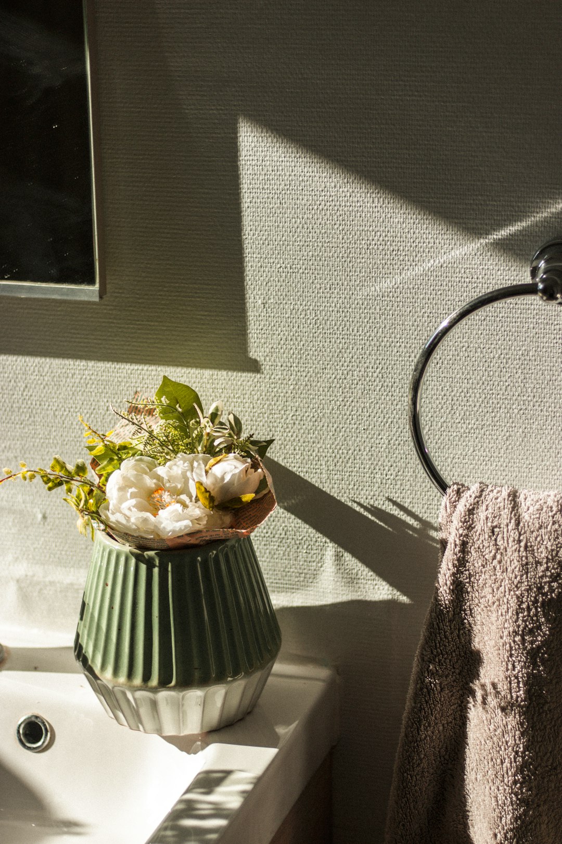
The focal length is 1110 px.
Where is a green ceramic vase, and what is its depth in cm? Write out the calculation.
Position in the image: (177, 635)
Edges: (81, 616), (276, 653)
Span in pixels = sqrt((276 - 81)^2 + (653 - 616)^2) = 198 px
Real span ≈ 15.5 cm
Distance = focal length * real span / span in pixels = 1110 * 15.5 / 198 = 86.9 cm
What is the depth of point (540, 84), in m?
0.84
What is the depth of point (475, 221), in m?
0.87
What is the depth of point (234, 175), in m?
0.91
